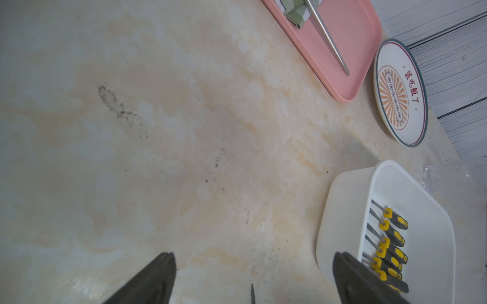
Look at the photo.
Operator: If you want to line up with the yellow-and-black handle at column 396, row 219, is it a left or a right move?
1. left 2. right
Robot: 2
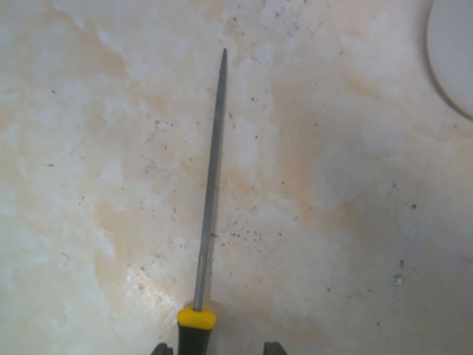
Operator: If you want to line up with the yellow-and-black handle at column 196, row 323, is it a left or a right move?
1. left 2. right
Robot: 1
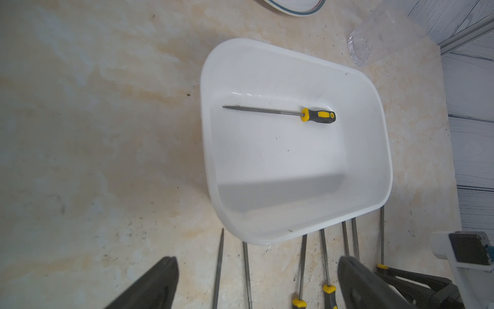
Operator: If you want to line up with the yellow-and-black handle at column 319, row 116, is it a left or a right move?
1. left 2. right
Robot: 2
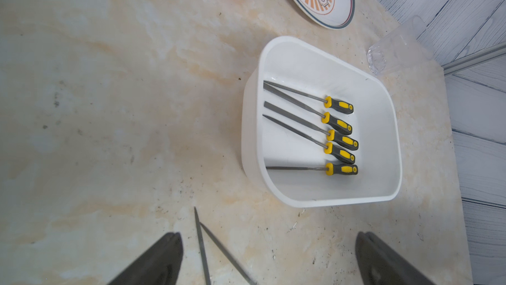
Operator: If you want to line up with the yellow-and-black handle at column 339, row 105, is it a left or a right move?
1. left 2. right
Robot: 2
